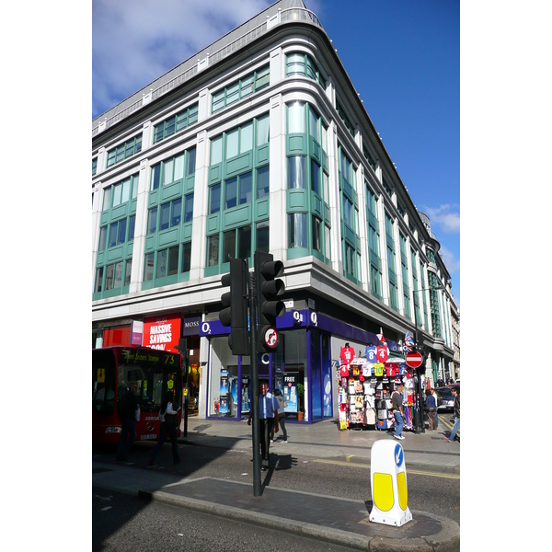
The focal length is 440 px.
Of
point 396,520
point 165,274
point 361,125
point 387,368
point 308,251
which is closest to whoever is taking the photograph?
point 396,520

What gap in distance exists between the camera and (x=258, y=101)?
25.1 metres

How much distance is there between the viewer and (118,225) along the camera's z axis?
32.0 meters

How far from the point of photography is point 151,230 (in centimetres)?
2933

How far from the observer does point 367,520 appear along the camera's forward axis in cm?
528

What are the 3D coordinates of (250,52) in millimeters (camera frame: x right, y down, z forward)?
(-1521, -13412, 26188)

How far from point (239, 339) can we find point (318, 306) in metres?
17.0

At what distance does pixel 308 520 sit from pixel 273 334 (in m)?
2.57

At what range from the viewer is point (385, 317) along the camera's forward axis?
34.3 meters

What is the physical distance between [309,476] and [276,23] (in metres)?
25.2

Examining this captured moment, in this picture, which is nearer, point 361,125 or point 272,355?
point 272,355

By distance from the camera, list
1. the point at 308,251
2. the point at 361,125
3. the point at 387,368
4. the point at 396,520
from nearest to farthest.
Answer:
1. the point at 396,520
2. the point at 387,368
3. the point at 308,251
4. the point at 361,125

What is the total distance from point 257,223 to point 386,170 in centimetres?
2187

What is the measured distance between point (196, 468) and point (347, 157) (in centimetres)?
2504

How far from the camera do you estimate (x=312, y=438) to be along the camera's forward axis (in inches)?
616

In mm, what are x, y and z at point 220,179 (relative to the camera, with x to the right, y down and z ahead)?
(-3352, -5790, 26234)

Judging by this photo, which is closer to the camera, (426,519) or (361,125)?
(426,519)

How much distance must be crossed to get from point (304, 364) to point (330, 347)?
2.61 meters

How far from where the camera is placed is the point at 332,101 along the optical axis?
92.0 feet

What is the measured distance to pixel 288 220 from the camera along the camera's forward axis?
22.5 meters

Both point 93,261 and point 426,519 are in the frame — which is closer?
point 426,519

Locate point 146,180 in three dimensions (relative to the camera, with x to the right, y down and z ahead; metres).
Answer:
(-9.04, -6.66, 30.45)

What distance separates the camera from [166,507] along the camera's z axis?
251 inches
